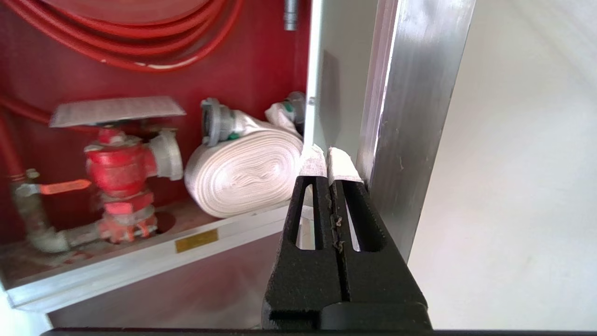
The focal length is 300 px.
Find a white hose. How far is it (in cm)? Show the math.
Pixel: (241, 171)
Edges: (195, 200), (301, 140)
Span in the image = sqrt((301 - 195)**2 + (200 - 140)**2) = 122 px
True span ~ 29.2 cm
Distance from the camera = focal length * true span / span in the image = 300 * 29.2 / 122 = 71.8 cm
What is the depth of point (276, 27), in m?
0.75
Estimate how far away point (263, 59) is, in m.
0.77
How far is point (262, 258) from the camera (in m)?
0.81
